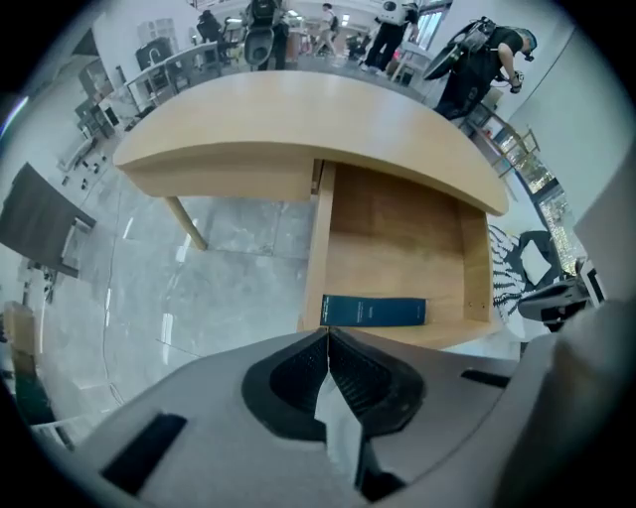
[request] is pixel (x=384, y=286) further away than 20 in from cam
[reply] no
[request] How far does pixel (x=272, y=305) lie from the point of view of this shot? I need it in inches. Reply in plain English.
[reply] Pixel (x=272, y=305) appears at a camera distance of 19.1 in.
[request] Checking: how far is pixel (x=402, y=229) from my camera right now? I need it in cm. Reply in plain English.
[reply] Pixel (x=402, y=229) lies at roughly 24.6 cm from the camera.
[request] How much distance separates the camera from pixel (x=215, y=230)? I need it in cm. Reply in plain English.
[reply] The range from the camera to pixel (x=215, y=230) is 54.5 cm.
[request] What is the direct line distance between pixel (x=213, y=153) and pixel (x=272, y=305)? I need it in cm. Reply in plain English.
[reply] In the real scene, pixel (x=213, y=153) and pixel (x=272, y=305) are separated by 46.0 cm, point to point.
